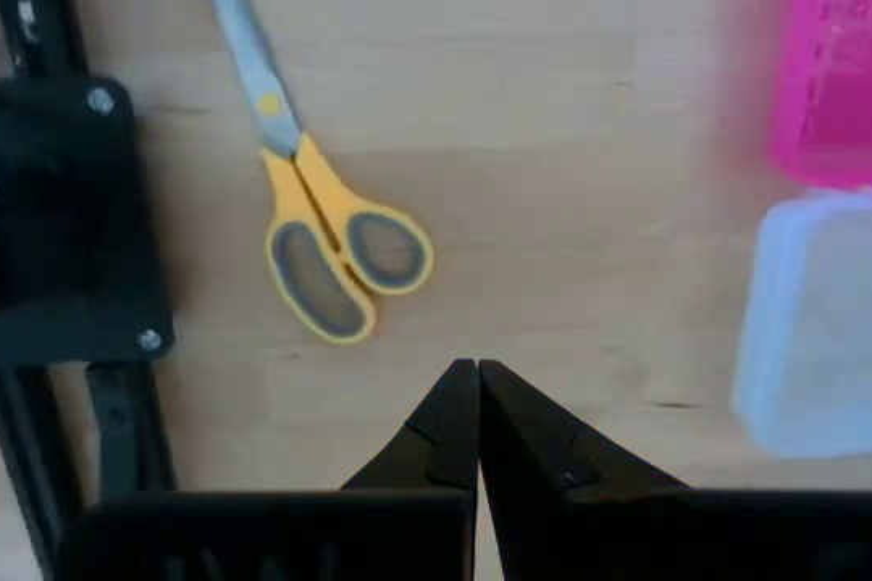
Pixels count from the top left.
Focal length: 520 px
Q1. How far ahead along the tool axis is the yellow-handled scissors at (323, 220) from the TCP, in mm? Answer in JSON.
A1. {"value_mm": 153}

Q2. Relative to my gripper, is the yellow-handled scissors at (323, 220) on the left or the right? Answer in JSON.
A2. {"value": "left"}

